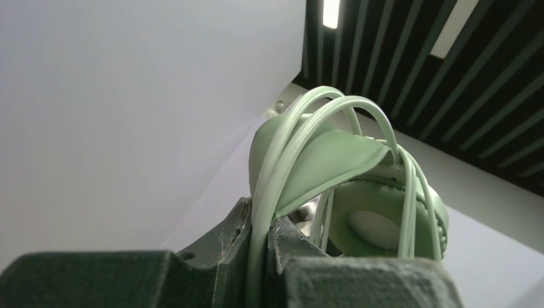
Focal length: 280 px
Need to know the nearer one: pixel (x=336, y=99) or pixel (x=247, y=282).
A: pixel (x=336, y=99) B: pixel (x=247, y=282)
B
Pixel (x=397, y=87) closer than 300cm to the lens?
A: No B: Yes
B
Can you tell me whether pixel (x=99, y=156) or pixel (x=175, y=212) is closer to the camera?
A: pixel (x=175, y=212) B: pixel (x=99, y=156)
B
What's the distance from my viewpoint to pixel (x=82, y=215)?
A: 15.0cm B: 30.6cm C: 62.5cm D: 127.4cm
C
